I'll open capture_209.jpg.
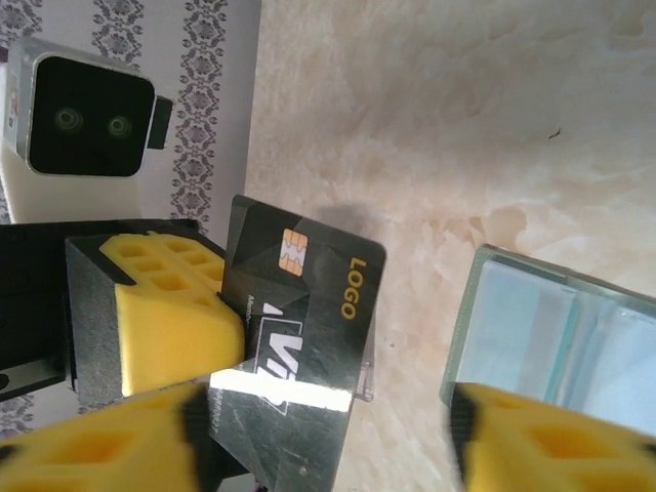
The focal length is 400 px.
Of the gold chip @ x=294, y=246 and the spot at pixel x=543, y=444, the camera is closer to the spot at pixel x=543, y=444.
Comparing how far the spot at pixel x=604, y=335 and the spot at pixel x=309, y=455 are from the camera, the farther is the spot at pixel x=604, y=335.
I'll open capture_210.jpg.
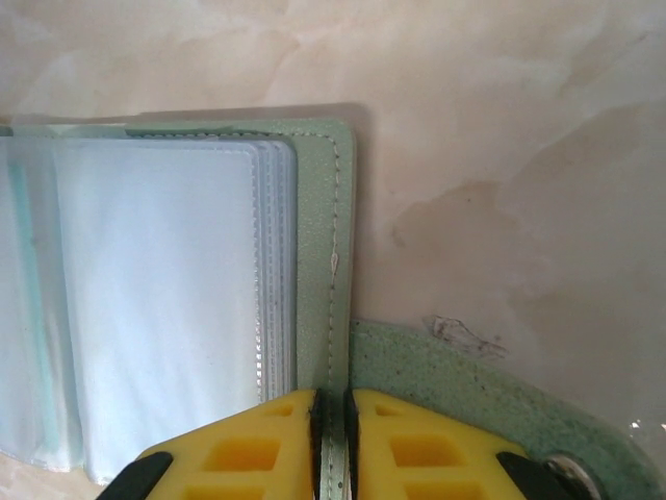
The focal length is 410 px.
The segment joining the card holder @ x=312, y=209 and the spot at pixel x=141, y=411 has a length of 0.075 m.
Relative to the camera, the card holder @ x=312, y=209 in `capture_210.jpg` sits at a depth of 0.084 m.
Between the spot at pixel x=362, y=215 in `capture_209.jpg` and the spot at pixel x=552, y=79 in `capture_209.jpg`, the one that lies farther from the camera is the spot at pixel x=362, y=215 in `capture_209.jpg`.
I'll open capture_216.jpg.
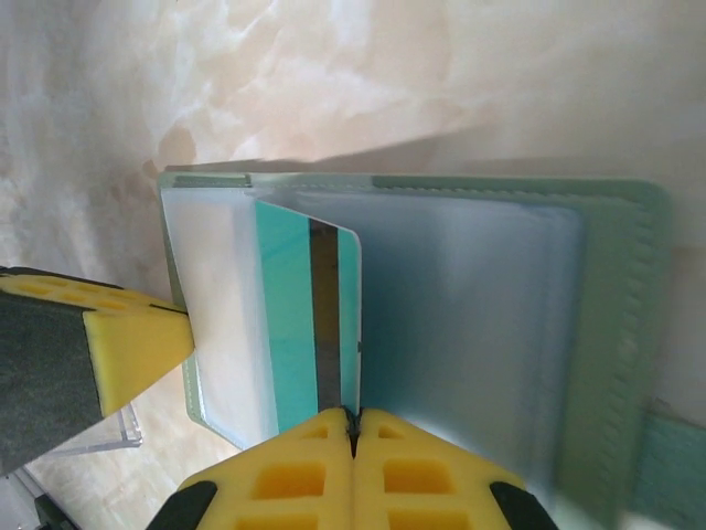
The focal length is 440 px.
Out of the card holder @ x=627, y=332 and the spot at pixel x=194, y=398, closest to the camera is the card holder @ x=627, y=332.
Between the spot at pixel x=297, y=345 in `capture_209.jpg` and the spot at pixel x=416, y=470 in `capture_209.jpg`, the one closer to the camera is the spot at pixel x=297, y=345 in `capture_209.jpg`.
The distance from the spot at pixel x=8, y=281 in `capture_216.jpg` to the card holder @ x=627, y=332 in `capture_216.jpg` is 0.176 m.
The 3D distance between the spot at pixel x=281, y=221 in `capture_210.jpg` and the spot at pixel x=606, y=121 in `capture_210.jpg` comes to 0.061 m.
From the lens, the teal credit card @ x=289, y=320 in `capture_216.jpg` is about 0.122 m away.
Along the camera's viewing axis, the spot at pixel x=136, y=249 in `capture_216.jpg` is 0.194 m out.
